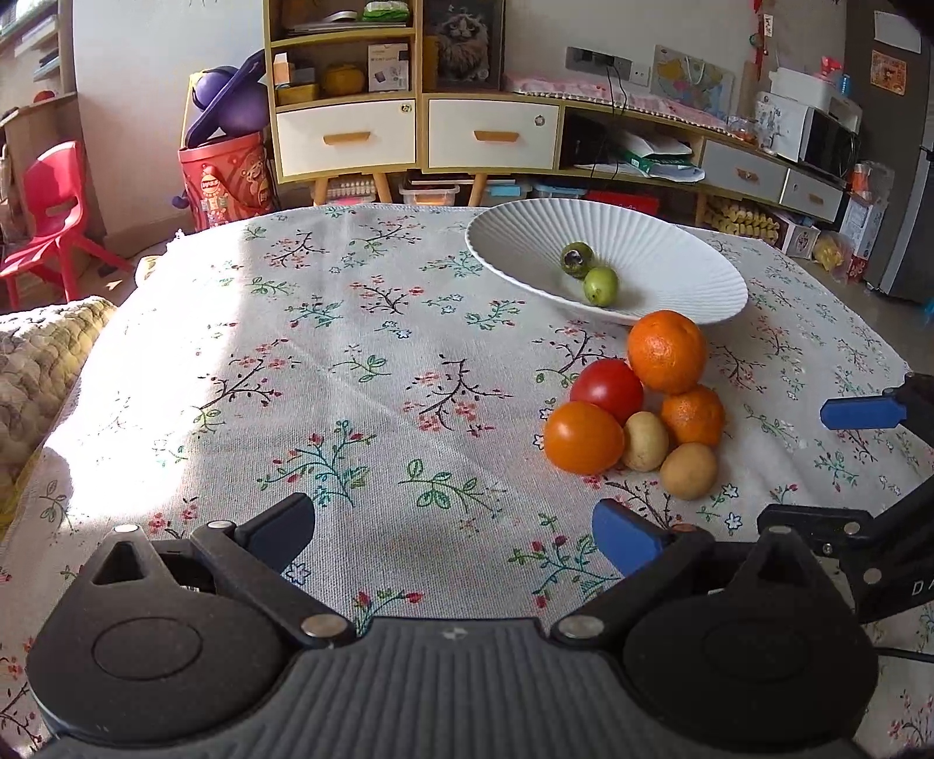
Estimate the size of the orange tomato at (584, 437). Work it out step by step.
Physical span ≈ 3.2 cm
Opposite edges: (572, 474), (595, 405)
Span in pixels = √((595 − 572)² + (474 − 405)²) = 73 px
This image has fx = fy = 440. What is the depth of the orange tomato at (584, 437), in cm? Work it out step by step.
Depth = focal length × physical span / span in pixels = 440 × 3.2 / 73 = 19.3 cm
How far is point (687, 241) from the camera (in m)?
0.317
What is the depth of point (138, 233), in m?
1.153
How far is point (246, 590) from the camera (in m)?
0.066
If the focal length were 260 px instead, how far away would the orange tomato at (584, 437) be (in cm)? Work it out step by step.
Depth = focal length × physical span / span in pixels = 260 × 3.2 / 73 = 11.4 cm
